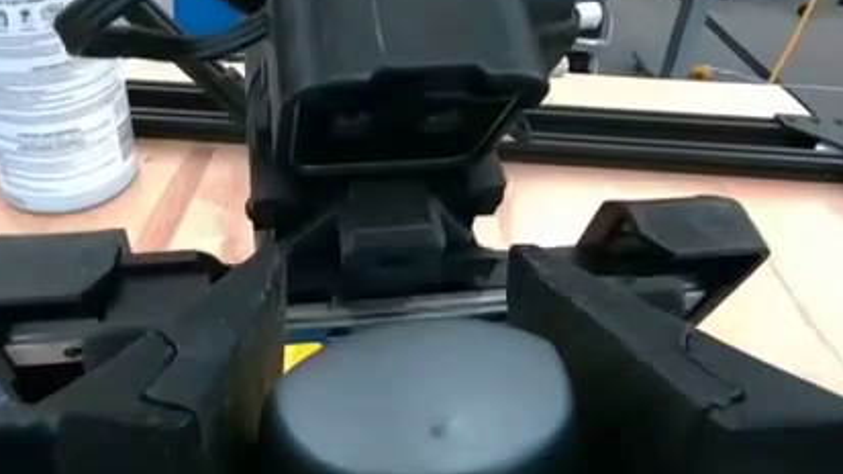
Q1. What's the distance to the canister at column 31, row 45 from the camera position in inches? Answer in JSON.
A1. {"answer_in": 16.5}

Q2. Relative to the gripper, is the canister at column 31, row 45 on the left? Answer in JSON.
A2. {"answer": true}

